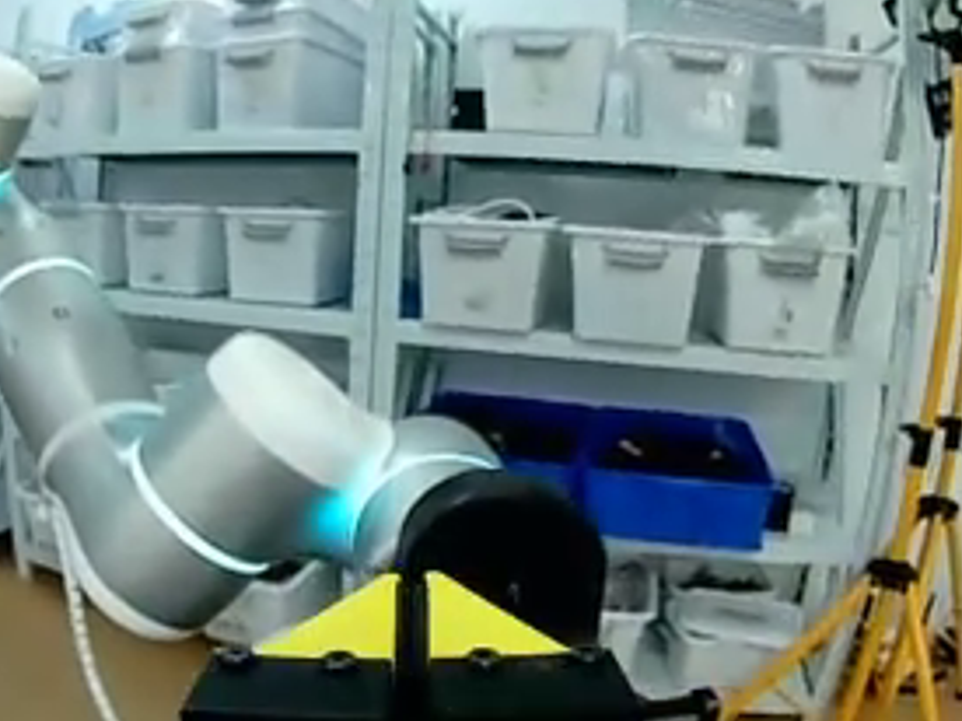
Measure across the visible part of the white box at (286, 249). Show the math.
True size ≈ 22.5 cm
Edges: (286, 208), (286, 302)
Size in pixels = 302 − 208 = 94 px
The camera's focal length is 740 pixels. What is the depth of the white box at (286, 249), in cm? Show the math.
Distance from the camera = focal length × true size / size in pixels = 740 × 22.5 / 94 = 177.1 cm
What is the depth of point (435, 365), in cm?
212.4
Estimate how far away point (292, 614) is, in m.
1.666
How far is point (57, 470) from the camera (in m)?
0.374
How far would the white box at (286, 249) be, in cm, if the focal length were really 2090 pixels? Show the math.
Distance from the camera = focal length × true size / size in pixels = 2090 × 22.5 / 94 = 500.3 cm
